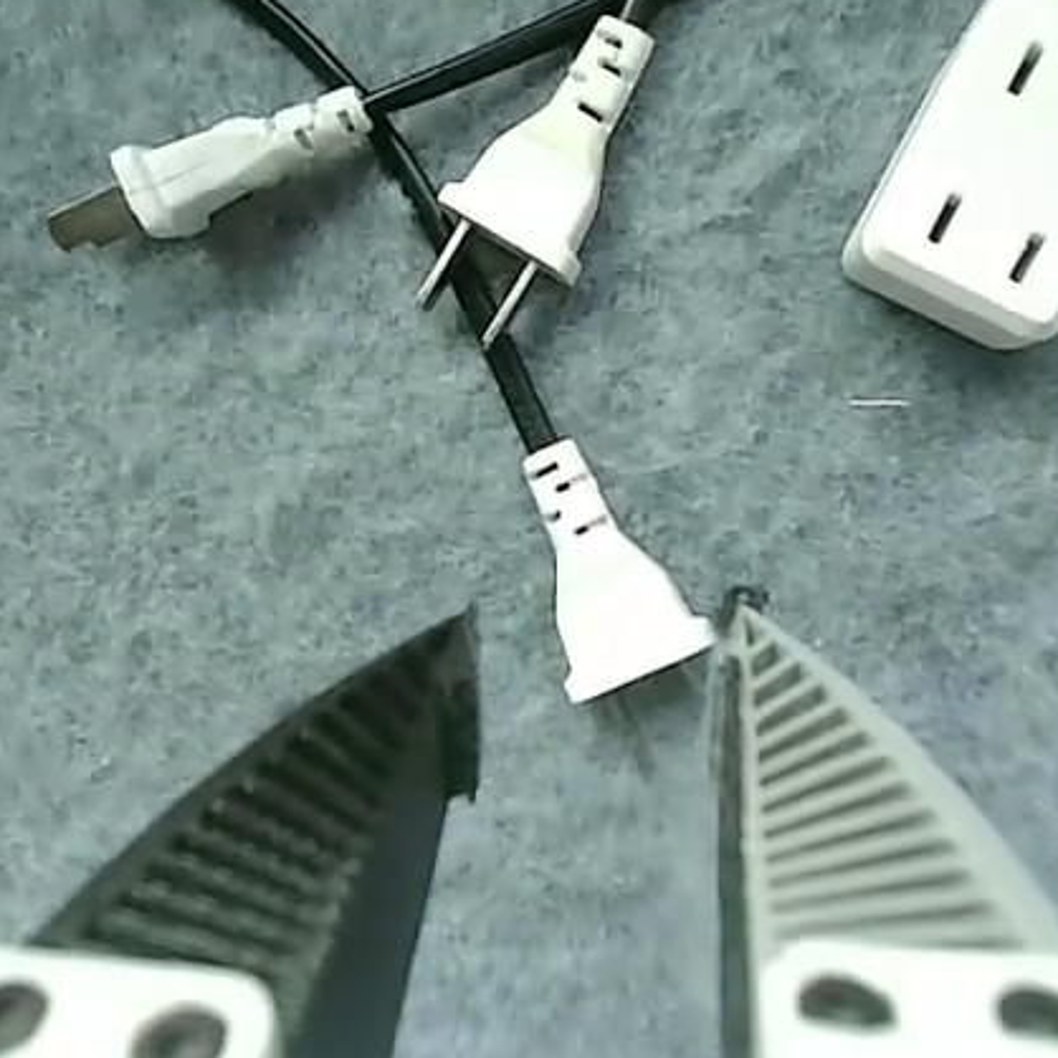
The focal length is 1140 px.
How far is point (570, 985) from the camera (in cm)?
18.6
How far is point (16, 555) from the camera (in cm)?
20.4
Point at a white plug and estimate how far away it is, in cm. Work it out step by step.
Position in the image: (611, 596)
Edges: (550, 447), (645, 676)
Apparent size = sqrt((645 - 550)^2 + (676 - 447)^2) = 248 px
Real size: about 3.8 cm
Distance from the camera = focal length * real size / apparent size = 1140 * 3.8 / 248 = 17.5 cm
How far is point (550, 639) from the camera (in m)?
0.186
